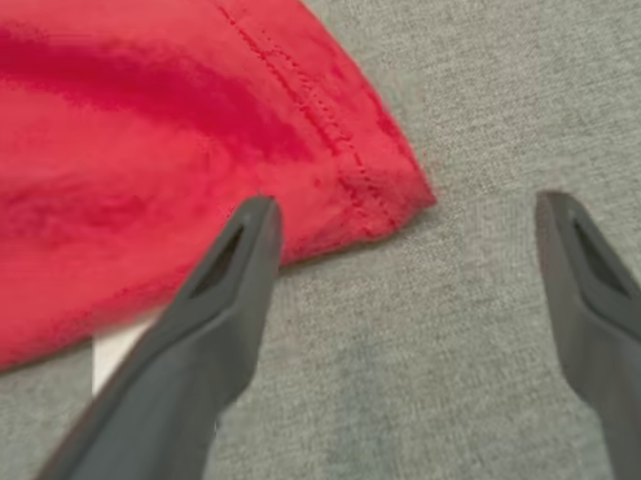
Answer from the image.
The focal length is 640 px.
(1) The surface at (99, 267) is how far from the camera?
Solution: 15.8 cm, roughly.
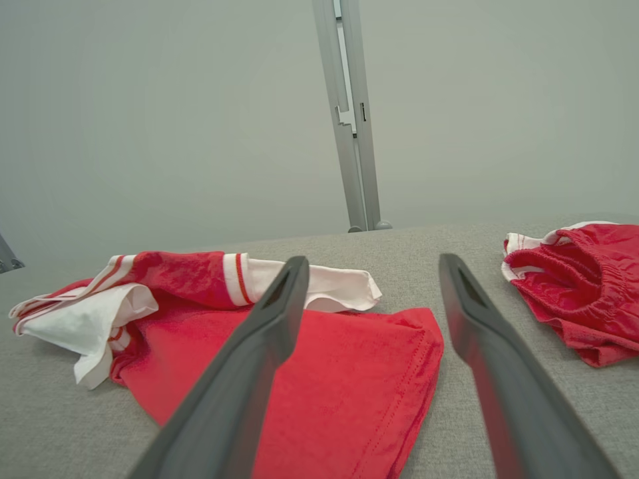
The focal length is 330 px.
(2) The surface at (374, 93) is how far from the camera?
Solution: 63.2 cm, roughly.
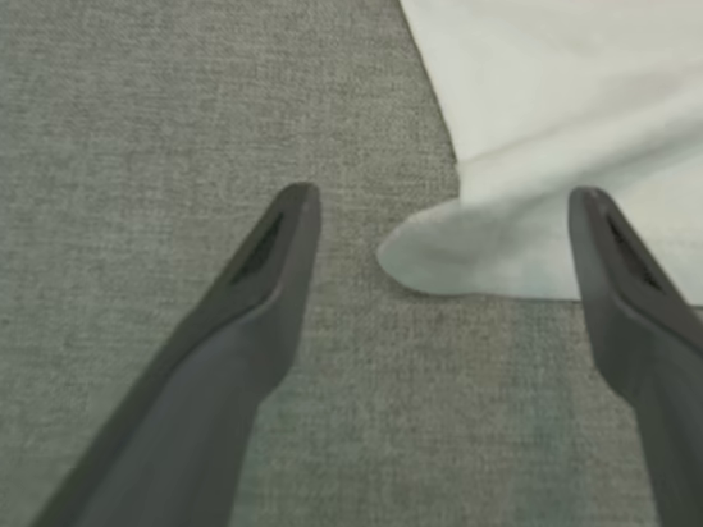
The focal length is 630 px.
(3) The surface at (446, 328) is how far from the camera?
Solution: 11.9 cm, roughly.
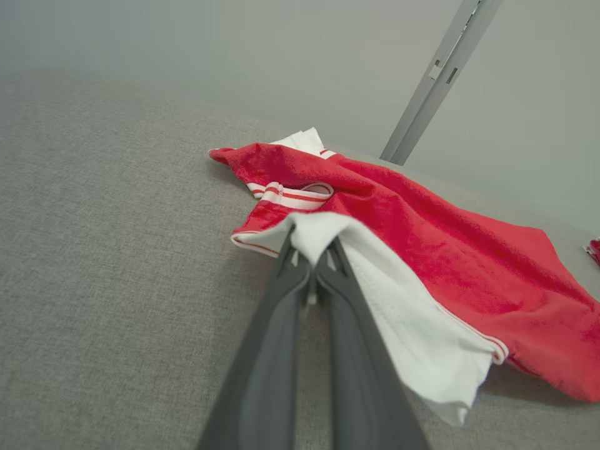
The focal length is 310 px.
(4) The surface at (89, 185) is how far from the camera?
Solution: 22.7 cm, roughly.
